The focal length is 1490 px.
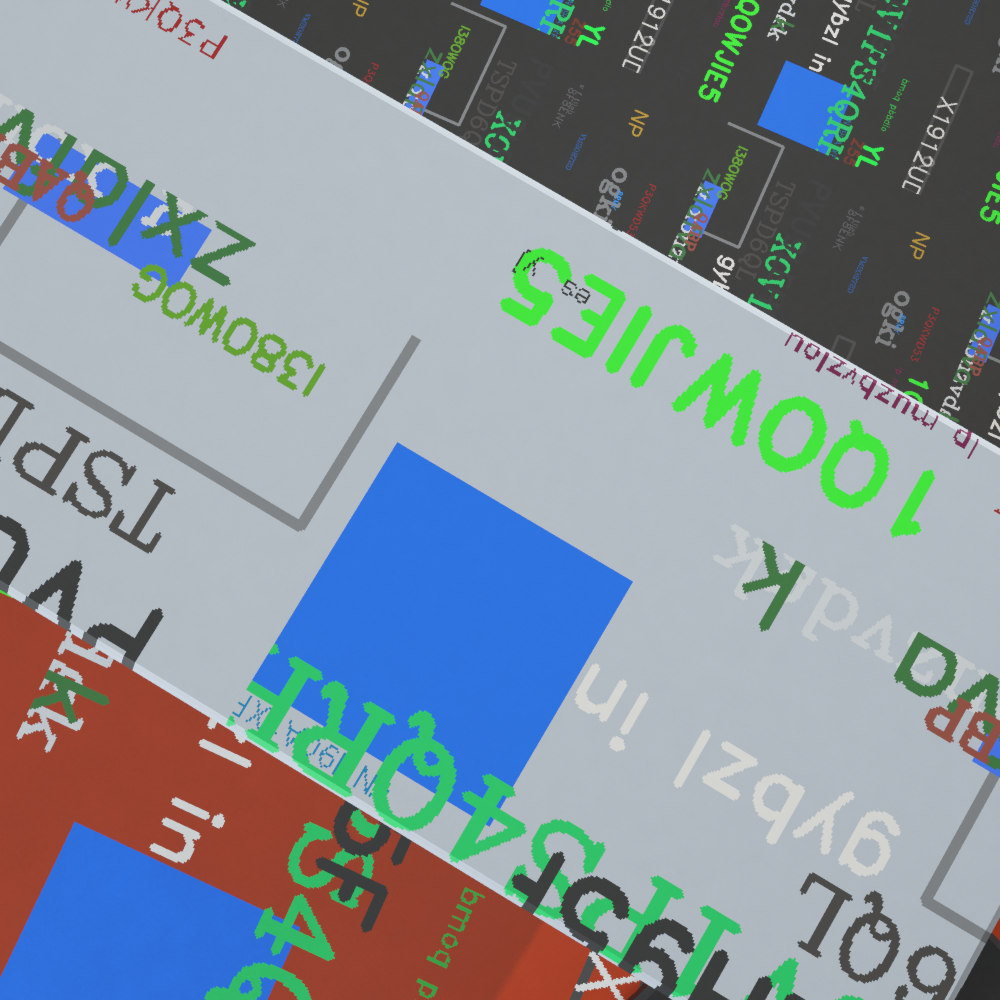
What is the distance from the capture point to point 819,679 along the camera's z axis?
129 mm

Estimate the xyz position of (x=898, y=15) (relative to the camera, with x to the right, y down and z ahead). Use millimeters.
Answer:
(316, -384, 1181)

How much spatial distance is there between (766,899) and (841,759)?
1.4 cm

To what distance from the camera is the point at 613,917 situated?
0.126m

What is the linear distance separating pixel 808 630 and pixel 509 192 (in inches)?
1.85

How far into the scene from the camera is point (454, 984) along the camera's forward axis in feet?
1.387

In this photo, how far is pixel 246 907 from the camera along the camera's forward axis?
42.5cm

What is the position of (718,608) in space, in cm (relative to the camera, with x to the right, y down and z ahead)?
(1.9, 0.9, 13.0)

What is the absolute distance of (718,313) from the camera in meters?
0.133

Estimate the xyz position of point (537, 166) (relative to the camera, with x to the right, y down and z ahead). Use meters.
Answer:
(0.029, -0.261, 1.167)

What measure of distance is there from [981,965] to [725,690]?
0.327 meters

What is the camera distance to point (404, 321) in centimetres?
13.2

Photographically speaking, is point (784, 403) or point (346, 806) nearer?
point (784, 403)

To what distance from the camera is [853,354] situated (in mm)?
1149

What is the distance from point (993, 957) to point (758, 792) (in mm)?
325

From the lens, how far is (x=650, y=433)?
0.131 m

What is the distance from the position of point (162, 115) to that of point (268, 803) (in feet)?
1.051

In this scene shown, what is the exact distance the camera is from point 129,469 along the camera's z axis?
13.1cm

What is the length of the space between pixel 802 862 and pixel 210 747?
325 mm

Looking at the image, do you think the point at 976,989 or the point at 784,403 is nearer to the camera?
the point at 784,403
